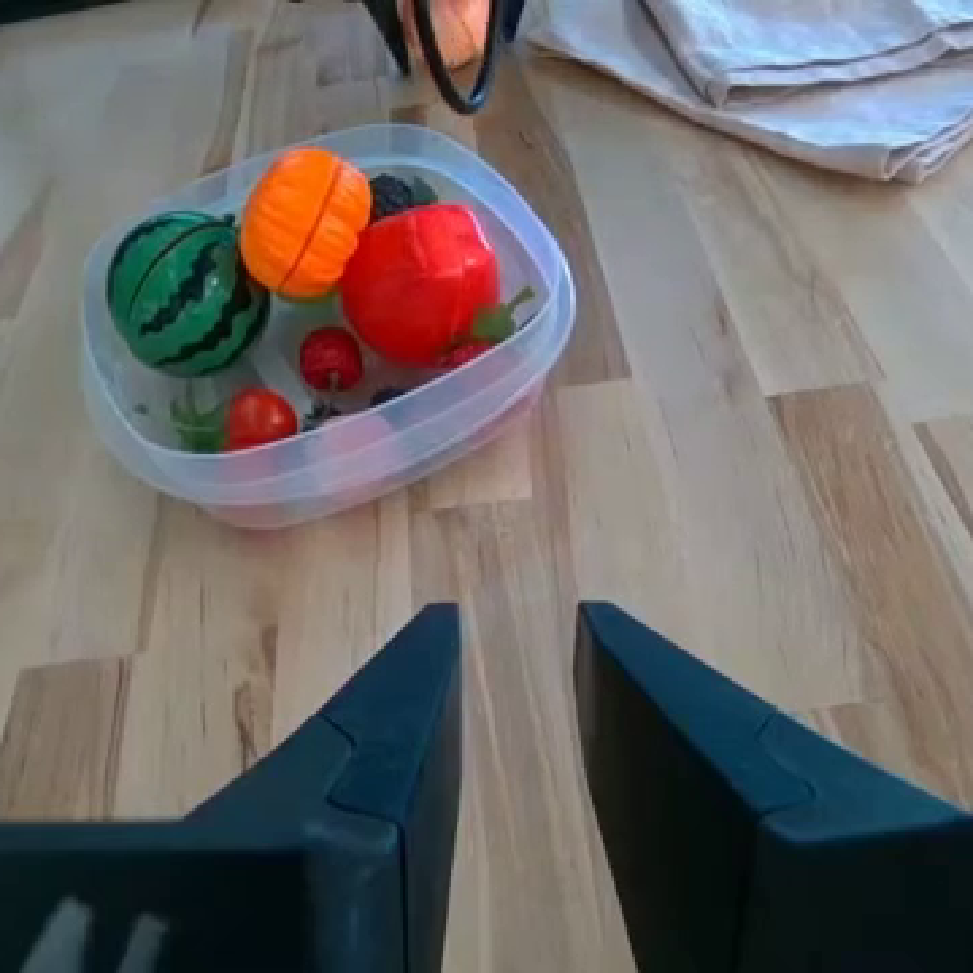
Input: Find the true width of the striped melon.
Output: roughly 4.8 centimeters
Input: How much distance lies between the striped melon at pixel (187, 298) and the small red berry at pixel (331, 360), point to point?
Output: roughly 5.3 centimeters
